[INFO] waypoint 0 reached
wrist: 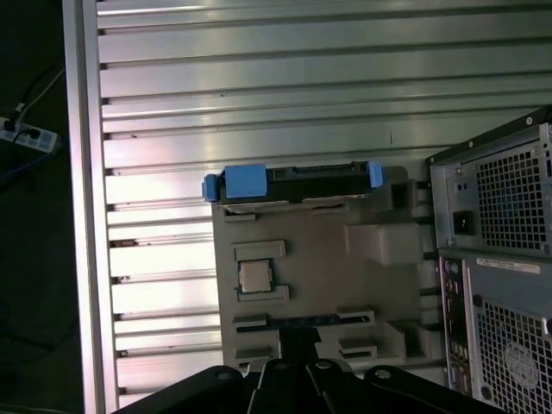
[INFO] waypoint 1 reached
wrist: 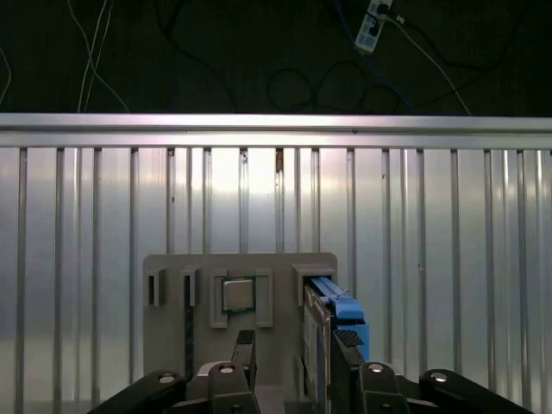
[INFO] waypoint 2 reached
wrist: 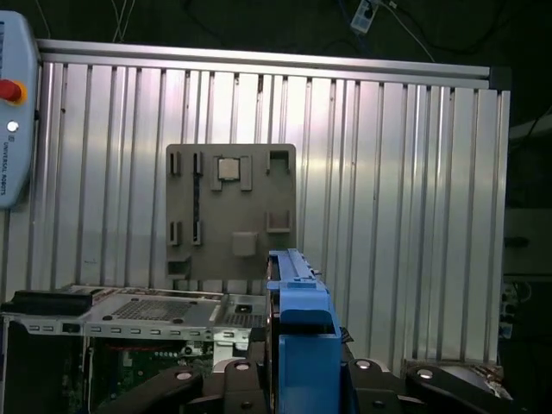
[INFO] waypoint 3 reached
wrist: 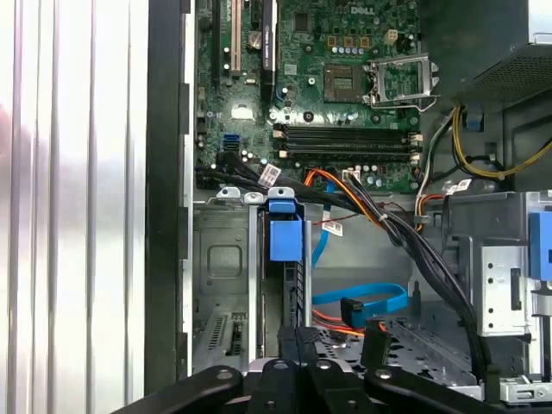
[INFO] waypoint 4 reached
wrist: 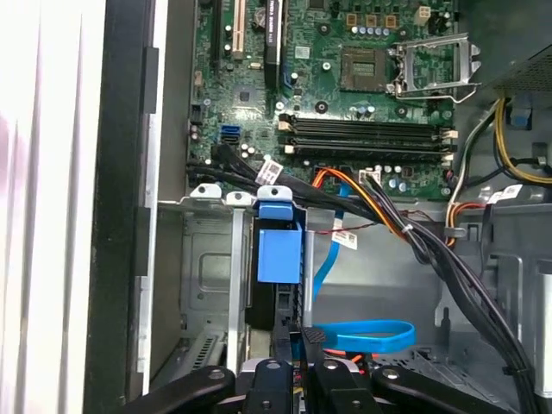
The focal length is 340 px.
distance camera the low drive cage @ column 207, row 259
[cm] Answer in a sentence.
Relative to the camera, the low drive cage @ column 207, row 259 sits at a depth of 32.2 cm.
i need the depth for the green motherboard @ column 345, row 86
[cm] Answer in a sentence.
In camera coordinates, the green motherboard @ column 345, row 86 has a depth of 31.5 cm.
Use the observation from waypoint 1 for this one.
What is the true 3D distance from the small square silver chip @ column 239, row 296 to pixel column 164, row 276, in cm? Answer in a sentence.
distance from the small square silver chip @ column 239, row 296 to pixel column 164, row 276 is roughly 8.1 cm
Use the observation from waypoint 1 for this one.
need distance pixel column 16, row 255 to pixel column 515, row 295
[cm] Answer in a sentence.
Going straight from pixel column 16, row 255 to pixel column 515, row 295 covers 55.5 cm.
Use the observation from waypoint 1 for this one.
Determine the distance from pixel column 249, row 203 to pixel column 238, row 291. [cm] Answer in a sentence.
Taking depth into account, pixel column 249, row 203 and pixel column 238, row 291 are 9.4 cm apart.
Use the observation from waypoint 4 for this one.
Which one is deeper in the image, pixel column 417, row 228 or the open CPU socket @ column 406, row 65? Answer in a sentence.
Of the open CPU socket @ column 406, row 65 and pixel column 417, row 228, the one farther from the camera is the open CPU socket @ column 406, row 65.
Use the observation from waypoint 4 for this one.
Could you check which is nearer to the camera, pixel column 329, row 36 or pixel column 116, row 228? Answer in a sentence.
Comparing how far pixel column 329, row 36 and pixel column 116, row 228 are from the camera, the nearer is pixel column 116, row 228.
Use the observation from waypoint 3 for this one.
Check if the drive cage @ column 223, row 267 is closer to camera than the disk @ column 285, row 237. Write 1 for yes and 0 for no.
0
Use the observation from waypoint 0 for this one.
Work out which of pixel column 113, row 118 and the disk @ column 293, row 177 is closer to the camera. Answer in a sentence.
Between pixel column 113, row 118 and the disk @ column 293, row 177, the one that comes first in depth is the disk @ column 293, row 177.
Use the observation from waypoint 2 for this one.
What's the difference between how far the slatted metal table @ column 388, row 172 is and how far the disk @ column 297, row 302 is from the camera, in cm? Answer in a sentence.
The front-to-back separation from the disk @ column 297, row 302 back to the slatted metal table @ column 388, row 172 is 44.0 cm.
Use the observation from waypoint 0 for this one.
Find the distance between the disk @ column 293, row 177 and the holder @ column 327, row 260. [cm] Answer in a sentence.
The vector from the disk @ column 293, row 177 to the holder @ column 327, row 260 has a length of 16.9 cm.
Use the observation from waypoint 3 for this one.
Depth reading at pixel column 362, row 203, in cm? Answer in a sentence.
From the lens, pixel column 362, row 203 is about 31.5 cm away.
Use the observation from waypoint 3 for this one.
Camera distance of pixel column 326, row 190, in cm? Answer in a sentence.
The camera is separated from pixel column 326, row 190 by 36.0 cm.
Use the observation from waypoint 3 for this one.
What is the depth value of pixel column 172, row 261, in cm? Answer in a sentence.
Measured from the camera, pixel column 172, row 261 is 20.1 cm away.
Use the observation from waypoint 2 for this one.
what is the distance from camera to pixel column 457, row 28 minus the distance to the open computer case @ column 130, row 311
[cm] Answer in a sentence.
From the camera, pixel column 457, row 28 is more distant than the open computer case @ column 130, row 311 by 99.4 cm.
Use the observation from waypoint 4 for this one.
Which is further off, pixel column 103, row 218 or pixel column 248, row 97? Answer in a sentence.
Comparing how far pixel column 103, row 218 and pixel column 248, row 97 are from the camera, the farther is pixel column 248, row 97.
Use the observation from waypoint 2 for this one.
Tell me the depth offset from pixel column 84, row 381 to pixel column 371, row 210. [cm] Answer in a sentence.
The depth of pixel column 371, row 210 minus the depth of pixel column 84, row 381 comes out to 9.8 cm.
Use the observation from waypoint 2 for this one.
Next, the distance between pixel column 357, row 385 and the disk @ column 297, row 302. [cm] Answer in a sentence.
Going straight from pixel column 357, row 385 to the disk @ column 297, row 302 covers 3.3 cm.
